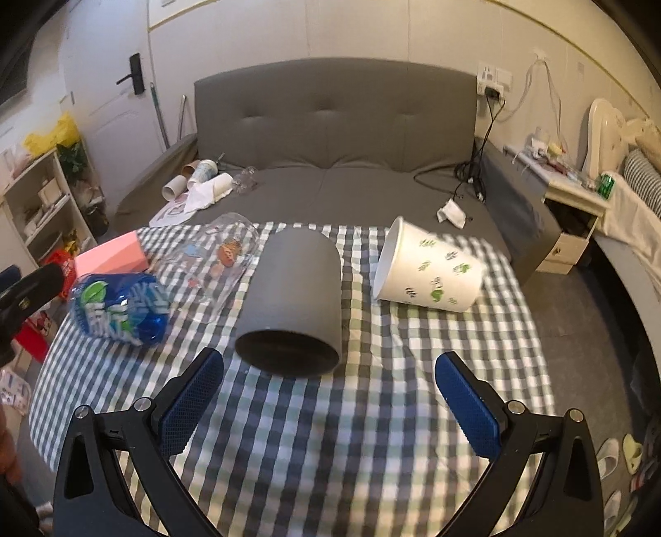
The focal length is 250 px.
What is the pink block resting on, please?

The table with the checked cloth

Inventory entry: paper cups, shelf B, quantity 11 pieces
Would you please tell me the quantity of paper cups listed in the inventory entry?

11 pieces

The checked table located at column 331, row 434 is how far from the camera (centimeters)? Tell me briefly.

15.3 cm.

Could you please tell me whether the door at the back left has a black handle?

Yes, the door has a black handle.

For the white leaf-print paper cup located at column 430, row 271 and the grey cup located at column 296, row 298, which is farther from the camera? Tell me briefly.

The white leaf-print paper cup, it's more distant.

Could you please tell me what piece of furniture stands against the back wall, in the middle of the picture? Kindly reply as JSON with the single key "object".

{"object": "sofa"}

